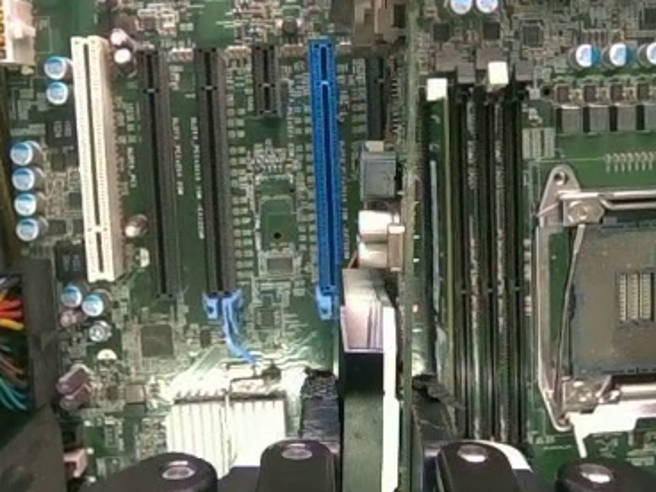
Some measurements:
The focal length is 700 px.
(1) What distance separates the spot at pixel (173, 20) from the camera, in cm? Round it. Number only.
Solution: 25
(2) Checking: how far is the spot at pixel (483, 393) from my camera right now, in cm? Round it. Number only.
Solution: 27
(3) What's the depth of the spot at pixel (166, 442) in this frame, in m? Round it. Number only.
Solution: 0.27
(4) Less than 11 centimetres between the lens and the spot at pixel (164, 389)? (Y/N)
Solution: N
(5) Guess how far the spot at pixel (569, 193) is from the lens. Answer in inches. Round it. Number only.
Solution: 10
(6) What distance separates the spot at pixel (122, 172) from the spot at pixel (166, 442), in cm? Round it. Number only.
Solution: 10
